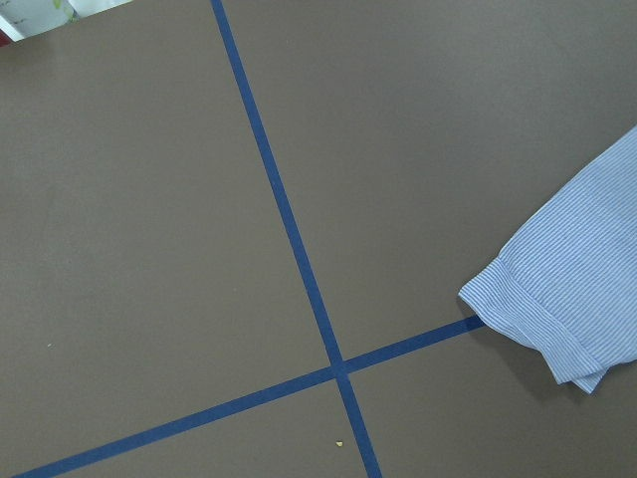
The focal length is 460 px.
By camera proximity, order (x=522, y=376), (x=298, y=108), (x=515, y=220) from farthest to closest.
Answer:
(x=298, y=108) → (x=515, y=220) → (x=522, y=376)

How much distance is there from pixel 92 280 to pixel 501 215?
13.69 inches

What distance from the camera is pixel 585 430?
13.28 inches

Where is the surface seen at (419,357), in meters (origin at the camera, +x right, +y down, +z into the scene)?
(0.078, 0.089, 0.359)

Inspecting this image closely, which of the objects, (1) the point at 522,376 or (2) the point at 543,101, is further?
(2) the point at 543,101

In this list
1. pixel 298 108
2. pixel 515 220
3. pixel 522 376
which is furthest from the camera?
pixel 298 108

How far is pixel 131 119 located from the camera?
0.430 metres

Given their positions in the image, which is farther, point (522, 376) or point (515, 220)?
point (515, 220)

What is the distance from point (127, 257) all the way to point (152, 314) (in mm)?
55

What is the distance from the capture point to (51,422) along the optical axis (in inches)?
14.47

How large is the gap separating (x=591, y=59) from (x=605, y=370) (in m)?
0.268

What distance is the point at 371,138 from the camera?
40.6 centimetres

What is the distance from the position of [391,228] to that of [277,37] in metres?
0.216

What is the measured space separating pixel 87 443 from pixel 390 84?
39.3 centimetres

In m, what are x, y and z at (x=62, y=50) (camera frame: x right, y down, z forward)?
(-0.254, -0.189, 0.455)

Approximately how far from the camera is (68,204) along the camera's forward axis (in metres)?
0.413

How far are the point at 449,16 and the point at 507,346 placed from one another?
0.987ft

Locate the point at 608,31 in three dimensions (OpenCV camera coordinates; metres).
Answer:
(0.261, -0.190, 0.415)

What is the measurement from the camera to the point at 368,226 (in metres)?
0.387

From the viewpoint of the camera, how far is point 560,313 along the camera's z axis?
1.152 ft

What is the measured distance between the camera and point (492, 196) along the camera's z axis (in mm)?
386

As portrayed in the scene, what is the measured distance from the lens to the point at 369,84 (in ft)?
1.378

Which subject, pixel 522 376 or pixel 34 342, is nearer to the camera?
pixel 522 376
